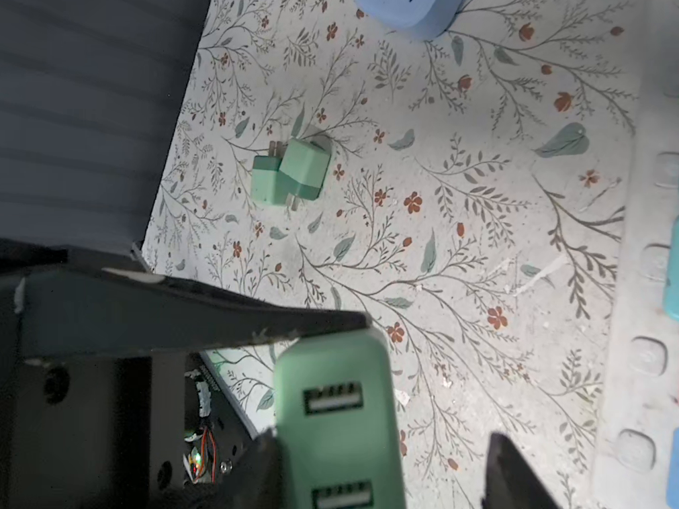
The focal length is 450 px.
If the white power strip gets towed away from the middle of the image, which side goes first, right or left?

right

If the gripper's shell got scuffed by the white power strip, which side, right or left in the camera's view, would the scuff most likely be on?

right

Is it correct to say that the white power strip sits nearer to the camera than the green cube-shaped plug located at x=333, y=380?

no

